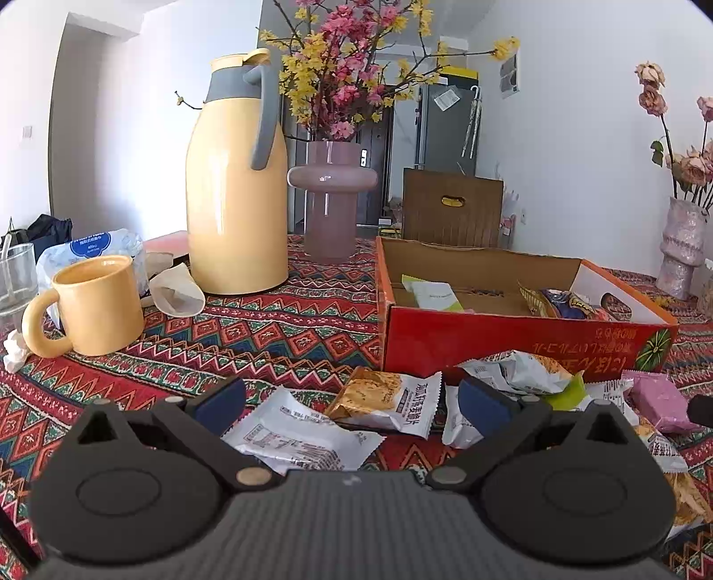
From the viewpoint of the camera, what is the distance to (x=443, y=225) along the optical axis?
119.5 cm

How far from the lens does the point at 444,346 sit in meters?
0.227

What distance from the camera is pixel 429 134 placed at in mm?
2727

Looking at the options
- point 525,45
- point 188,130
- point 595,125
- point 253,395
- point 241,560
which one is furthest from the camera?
point 188,130

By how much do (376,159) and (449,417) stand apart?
475.0cm

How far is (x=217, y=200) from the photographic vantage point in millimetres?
349

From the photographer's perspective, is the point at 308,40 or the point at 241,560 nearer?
the point at 241,560

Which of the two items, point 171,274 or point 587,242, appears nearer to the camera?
point 171,274

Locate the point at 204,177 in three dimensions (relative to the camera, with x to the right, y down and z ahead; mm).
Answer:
(-171, -138, 340)

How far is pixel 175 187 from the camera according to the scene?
2582 millimetres

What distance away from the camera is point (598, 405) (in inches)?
2.97

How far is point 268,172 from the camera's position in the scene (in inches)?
14.17

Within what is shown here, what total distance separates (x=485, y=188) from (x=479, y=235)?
182mm

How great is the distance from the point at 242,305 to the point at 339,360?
0.155 metres

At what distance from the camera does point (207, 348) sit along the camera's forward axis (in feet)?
0.926

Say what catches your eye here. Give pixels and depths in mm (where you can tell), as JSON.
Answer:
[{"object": "red cardboard box", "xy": [513, 344]}, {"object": "white crinkled snack packets", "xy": [383, 399], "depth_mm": 214}, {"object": "yellow thermos jug", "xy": [236, 179], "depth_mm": 342}]

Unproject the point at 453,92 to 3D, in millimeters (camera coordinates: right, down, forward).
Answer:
(917, -1866, 2526)

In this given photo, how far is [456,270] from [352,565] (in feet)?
1.396
